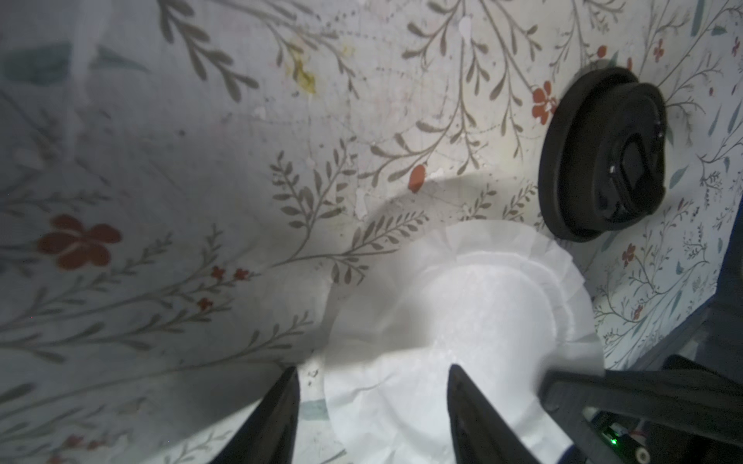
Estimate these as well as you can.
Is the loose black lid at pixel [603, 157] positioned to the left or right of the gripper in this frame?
right
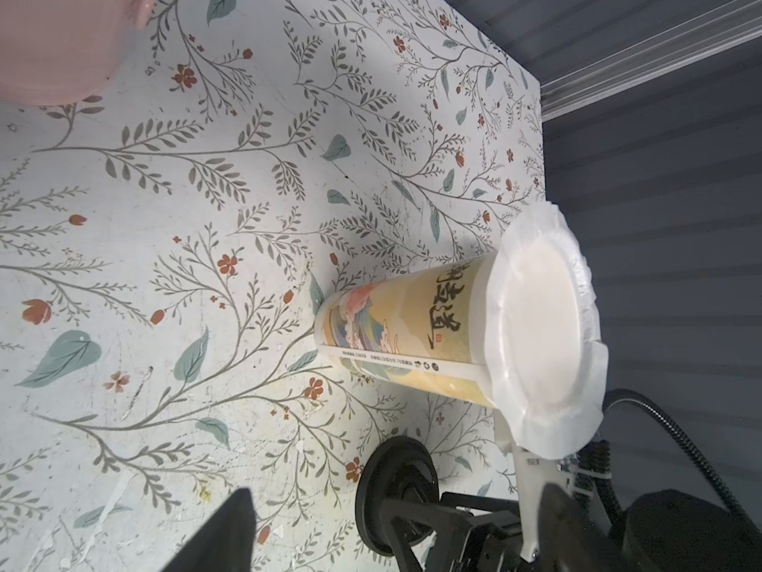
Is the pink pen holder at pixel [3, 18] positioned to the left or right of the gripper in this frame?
left
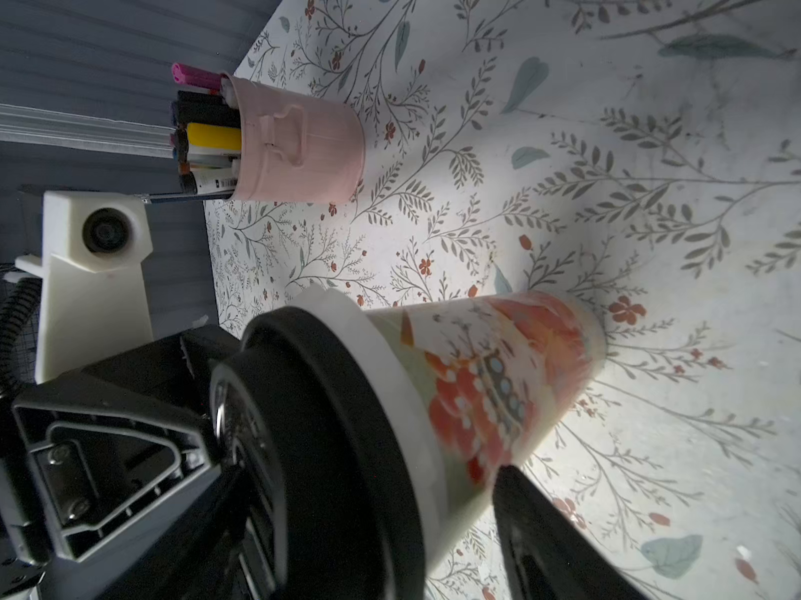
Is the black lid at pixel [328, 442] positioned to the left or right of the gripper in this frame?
left
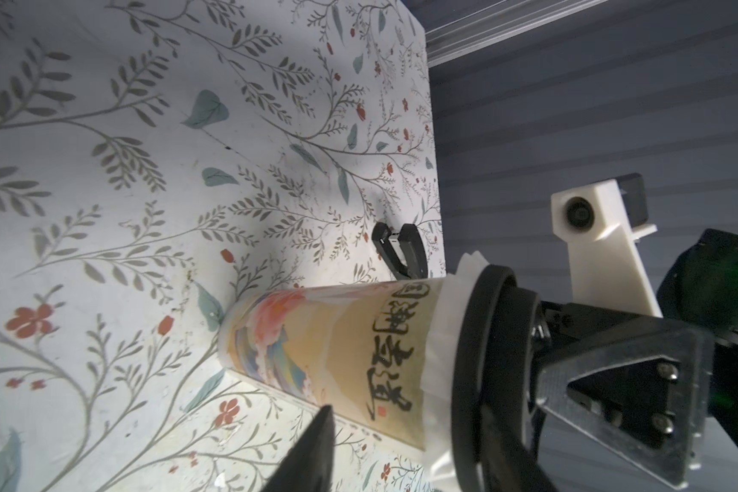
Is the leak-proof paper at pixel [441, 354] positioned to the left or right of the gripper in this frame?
right
